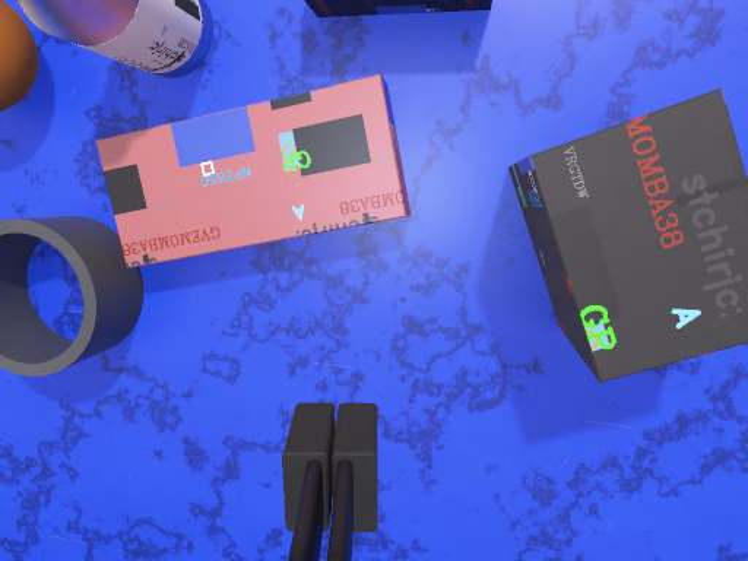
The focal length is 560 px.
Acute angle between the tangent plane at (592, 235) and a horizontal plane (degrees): 0
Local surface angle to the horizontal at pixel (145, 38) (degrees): 90
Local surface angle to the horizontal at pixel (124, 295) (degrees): 90
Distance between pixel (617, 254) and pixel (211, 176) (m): 0.211
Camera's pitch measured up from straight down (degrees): 12
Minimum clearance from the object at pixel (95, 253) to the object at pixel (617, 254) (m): 0.235
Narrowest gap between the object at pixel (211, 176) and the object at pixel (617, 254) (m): 0.058
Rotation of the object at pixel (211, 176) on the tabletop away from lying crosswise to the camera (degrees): 11
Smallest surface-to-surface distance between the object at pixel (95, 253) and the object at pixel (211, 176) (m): 0.011
